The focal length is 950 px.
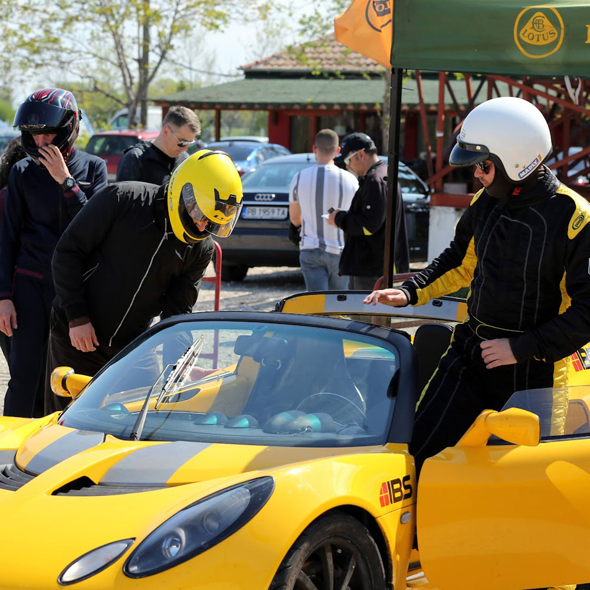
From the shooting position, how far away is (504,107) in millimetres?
3842

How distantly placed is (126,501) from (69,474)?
286mm

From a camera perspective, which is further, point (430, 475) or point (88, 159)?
point (88, 159)

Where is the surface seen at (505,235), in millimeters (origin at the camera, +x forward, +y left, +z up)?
(3703, -823, 234)

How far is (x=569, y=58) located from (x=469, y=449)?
2771mm

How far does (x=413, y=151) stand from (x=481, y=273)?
27915 mm

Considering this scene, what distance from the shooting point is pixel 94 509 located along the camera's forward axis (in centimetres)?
286

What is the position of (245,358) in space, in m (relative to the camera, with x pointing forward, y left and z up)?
(3.80, 0.20, -0.25)

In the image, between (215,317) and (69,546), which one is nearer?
(69,546)

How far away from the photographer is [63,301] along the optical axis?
4527 mm

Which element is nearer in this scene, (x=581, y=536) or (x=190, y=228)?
(x=581, y=536)

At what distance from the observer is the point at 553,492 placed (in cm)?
320

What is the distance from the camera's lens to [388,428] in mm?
3389

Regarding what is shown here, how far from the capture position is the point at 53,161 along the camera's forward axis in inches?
193

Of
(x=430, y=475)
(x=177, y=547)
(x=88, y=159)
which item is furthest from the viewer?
(x=88, y=159)

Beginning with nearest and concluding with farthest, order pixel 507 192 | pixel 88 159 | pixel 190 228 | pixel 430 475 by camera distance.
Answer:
1. pixel 430 475
2. pixel 507 192
3. pixel 190 228
4. pixel 88 159

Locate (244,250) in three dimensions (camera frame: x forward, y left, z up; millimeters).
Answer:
(11633, 618, 546)

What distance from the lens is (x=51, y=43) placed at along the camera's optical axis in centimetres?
2656

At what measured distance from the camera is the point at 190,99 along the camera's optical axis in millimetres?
29734

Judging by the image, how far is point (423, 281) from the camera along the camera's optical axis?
166 inches

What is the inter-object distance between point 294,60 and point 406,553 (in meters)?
31.8

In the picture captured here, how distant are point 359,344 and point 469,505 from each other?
2.51 ft

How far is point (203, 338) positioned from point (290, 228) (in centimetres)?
469
